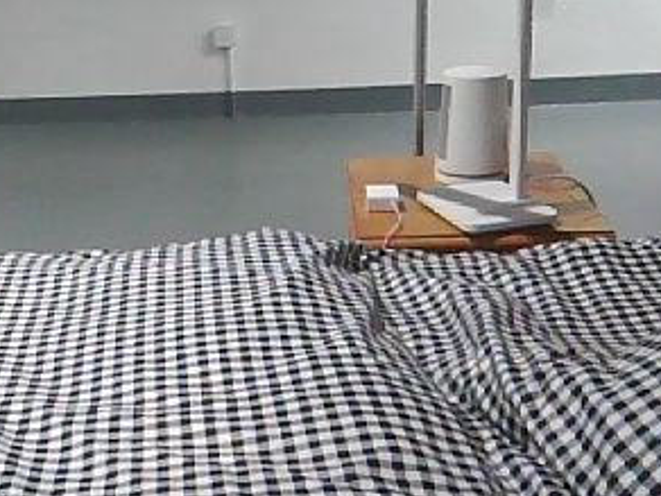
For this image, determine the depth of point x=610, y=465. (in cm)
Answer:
Roughly 87cm
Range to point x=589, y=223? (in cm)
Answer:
Roughly 174cm
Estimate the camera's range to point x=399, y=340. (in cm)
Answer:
Roughly 125cm
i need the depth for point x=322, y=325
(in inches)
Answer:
Roughly 45in
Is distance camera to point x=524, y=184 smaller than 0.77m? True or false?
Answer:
False
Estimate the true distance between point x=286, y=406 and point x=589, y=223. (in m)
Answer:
Roughly 0.89m
